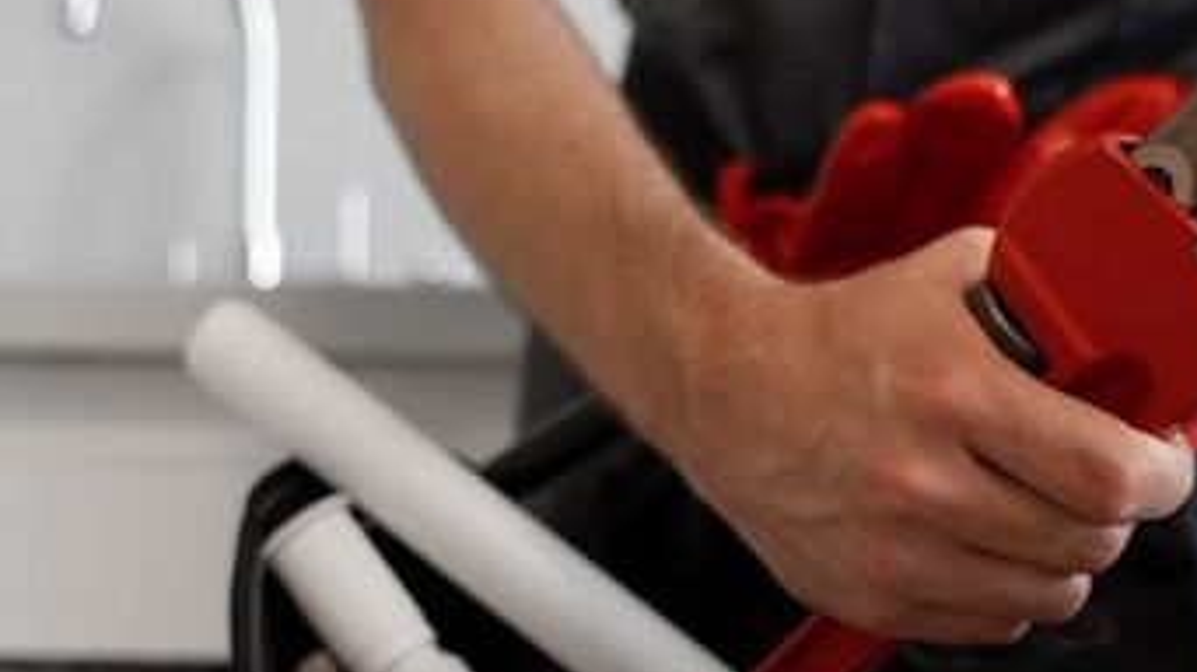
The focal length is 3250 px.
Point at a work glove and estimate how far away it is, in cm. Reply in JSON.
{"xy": [925, 169], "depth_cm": 122.9}
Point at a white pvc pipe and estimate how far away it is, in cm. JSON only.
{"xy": [467, 526], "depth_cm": 122.6}
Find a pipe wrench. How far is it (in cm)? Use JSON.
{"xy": [1160, 281], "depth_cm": 101.6}
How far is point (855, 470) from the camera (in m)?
1.100
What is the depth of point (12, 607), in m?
1.766
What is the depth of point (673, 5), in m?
1.494
